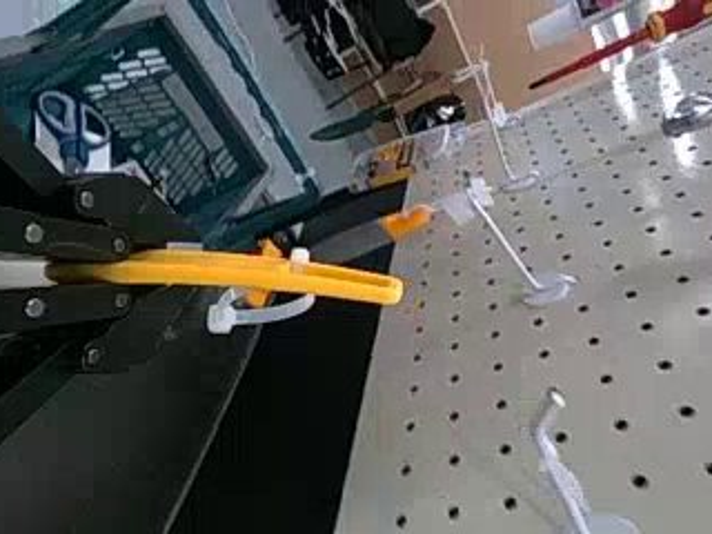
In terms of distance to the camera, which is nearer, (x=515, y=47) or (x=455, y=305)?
(x=455, y=305)

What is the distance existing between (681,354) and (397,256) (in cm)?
27.5

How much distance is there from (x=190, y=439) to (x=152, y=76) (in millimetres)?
393

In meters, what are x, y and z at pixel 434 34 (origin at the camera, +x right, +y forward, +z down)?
(0.542, 3.252, -1.592)

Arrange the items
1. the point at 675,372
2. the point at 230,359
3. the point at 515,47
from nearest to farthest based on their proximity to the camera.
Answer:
the point at 675,372
the point at 230,359
the point at 515,47

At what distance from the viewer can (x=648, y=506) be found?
7.43 inches

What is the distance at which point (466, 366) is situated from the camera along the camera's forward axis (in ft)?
1.008

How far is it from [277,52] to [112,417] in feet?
10.158

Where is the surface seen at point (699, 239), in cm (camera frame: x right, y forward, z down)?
(21.6, 28.5, -1.7)

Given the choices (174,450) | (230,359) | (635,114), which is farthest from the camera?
(230,359)

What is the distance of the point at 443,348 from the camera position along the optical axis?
333 millimetres

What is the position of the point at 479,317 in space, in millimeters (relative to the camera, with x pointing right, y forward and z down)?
(88, 338, 36)

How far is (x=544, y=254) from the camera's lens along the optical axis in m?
0.355

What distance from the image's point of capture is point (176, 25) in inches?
20.03

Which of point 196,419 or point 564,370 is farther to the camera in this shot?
point 196,419

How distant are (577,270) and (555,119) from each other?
0.958 ft

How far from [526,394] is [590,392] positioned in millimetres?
35

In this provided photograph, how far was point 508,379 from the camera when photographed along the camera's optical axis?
11.06 inches

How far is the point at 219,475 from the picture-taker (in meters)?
0.495

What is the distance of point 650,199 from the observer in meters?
0.340

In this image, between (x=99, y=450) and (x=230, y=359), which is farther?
(x=230, y=359)

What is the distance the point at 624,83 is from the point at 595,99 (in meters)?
0.036

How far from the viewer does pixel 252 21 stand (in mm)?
3074
